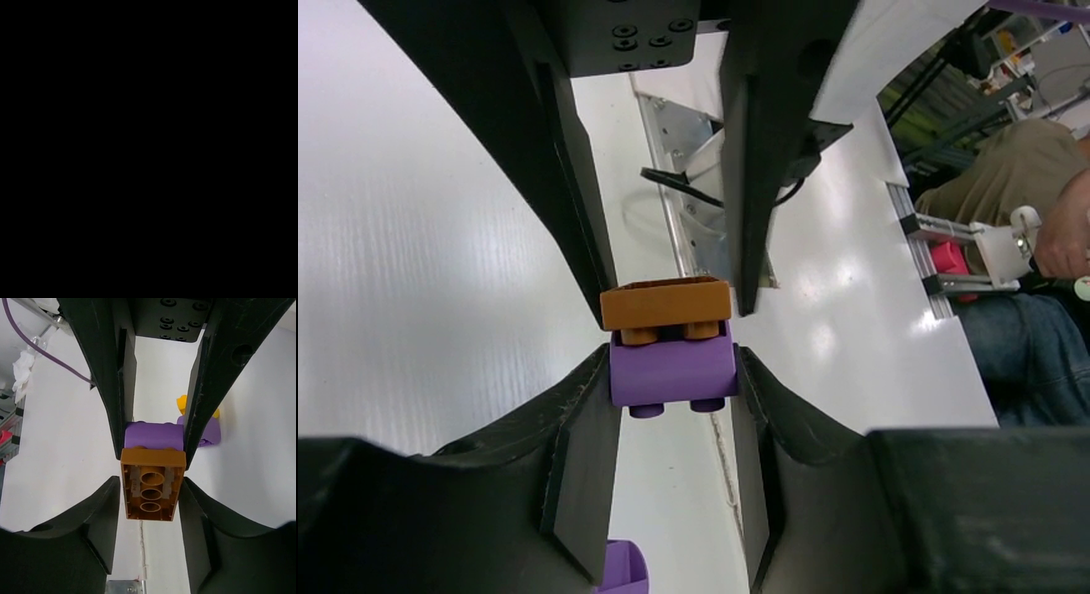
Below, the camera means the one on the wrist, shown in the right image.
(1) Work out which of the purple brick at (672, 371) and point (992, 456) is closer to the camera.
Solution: point (992, 456)
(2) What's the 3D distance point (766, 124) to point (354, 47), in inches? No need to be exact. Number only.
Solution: 13
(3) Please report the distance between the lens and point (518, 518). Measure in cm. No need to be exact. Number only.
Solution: 6
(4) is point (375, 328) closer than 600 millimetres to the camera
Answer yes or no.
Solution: Yes.
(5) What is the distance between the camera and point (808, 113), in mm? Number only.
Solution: 106
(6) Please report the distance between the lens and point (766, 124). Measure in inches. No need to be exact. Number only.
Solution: 4
